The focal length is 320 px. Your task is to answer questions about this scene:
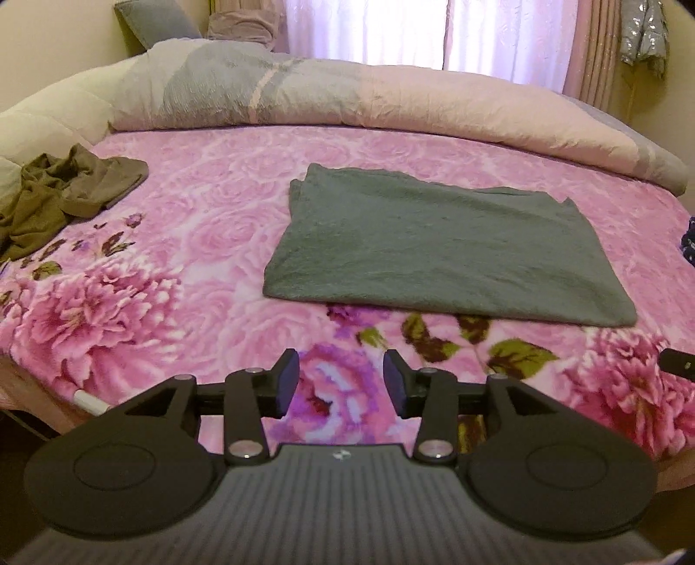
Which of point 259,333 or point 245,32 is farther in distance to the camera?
point 245,32

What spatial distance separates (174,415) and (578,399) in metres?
0.312

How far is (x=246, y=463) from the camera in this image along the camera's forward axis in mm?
57

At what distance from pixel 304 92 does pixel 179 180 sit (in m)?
0.369

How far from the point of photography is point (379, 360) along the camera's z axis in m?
0.271

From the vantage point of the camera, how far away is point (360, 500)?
0.048 m

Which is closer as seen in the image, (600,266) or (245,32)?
(600,266)

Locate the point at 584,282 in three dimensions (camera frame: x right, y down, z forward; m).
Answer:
(0.305, -0.004, 0.329)

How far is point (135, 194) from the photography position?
500 mm

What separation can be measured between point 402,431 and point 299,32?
70.95 inches

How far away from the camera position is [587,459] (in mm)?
47

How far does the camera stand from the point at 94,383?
0.241 meters

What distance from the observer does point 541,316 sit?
0.297 meters

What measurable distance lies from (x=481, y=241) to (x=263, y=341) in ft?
0.948

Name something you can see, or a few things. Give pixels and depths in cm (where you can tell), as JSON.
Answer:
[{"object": "crumpled olive-brown garment", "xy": [65, 191]}, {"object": "pink floral bedspread", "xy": [195, 243], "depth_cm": 39.1}, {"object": "dark grey garment", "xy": [439, 252], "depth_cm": 36.7}]

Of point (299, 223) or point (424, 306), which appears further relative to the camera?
point (299, 223)

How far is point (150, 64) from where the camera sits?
67.4 centimetres

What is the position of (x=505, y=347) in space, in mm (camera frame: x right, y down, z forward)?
(155, 59, 278)
